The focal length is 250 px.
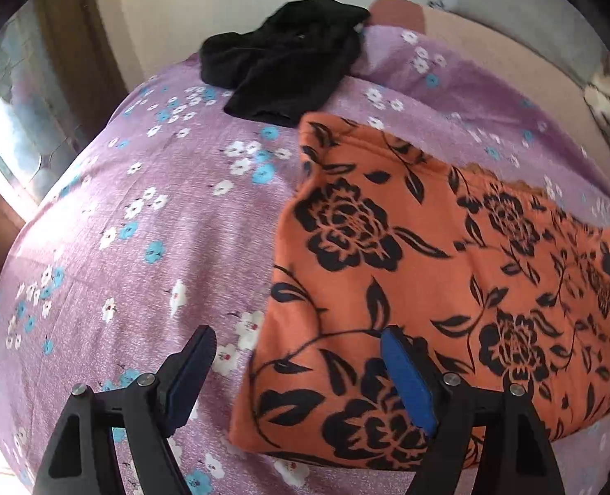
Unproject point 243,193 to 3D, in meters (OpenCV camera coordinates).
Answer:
(-0.056, -0.051, 0.224)

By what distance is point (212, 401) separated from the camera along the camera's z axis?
0.407 ft

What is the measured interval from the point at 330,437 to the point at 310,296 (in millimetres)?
76

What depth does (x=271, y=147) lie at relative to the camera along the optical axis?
0.263m

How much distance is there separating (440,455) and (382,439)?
5.8 cm

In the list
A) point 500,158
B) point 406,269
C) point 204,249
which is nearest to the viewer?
point 406,269

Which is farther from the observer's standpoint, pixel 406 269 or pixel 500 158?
pixel 500 158

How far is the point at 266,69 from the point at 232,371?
35.2cm

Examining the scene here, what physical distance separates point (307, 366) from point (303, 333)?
0.71 inches

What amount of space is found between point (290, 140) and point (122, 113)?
1.398ft

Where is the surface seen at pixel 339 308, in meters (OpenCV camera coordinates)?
(0.019, 0.034, 0.135)

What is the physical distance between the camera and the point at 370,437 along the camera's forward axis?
0.286 feet

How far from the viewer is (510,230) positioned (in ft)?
0.588

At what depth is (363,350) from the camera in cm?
12.1

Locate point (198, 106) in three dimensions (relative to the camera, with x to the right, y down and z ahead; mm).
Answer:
(-168, -230, 333)

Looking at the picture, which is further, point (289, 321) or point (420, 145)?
point (420, 145)

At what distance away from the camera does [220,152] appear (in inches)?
10.43

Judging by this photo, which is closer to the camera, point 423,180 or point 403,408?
point 403,408

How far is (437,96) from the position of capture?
0.317 metres

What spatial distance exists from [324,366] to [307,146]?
149 mm

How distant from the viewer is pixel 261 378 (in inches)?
4.20

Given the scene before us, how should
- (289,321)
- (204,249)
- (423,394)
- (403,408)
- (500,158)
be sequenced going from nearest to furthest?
(423,394), (403,408), (289,321), (204,249), (500,158)

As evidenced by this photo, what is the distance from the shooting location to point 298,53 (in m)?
0.286
